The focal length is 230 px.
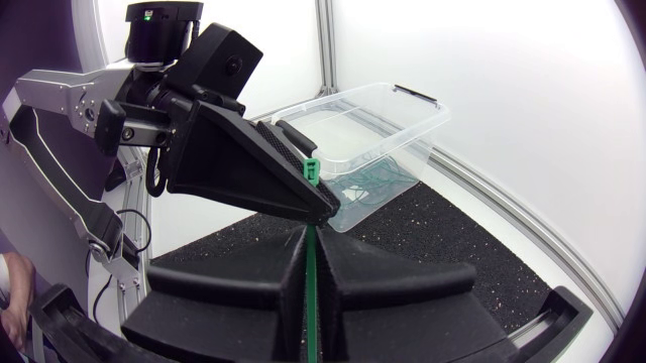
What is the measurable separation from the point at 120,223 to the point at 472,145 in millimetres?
732

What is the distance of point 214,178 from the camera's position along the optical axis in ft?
0.373

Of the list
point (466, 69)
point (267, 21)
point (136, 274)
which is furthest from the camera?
point (267, 21)

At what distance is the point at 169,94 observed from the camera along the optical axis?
0.128 m

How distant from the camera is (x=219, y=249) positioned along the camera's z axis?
37.8 centimetres

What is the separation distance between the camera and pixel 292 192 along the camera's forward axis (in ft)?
0.360

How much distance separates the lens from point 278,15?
1.977 feet

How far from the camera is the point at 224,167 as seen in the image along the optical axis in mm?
112

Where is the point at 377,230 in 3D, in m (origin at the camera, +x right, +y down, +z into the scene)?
(0.112, 0.107, 0.386)

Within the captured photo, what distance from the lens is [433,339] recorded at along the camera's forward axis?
27 mm

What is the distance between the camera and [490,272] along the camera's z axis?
27.5 centimetres

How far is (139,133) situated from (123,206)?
57.0cm

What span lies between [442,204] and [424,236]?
0.317 ft

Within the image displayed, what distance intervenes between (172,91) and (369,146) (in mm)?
225

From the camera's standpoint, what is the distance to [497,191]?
38.5 cm

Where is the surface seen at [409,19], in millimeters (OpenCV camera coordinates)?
(232, -366, 434)

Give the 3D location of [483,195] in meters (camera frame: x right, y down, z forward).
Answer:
(0.385, 0.057, 0.412)

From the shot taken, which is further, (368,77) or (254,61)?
(368,77)

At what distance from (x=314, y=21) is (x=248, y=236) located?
0.702 meters

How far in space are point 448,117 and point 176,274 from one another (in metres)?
0.425

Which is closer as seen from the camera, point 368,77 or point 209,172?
point 209,172

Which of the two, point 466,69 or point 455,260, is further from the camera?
point 466,69

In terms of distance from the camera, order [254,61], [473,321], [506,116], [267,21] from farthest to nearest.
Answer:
1. [267,21]
2. [506,116]
3. [254,61]
4. [473,321]
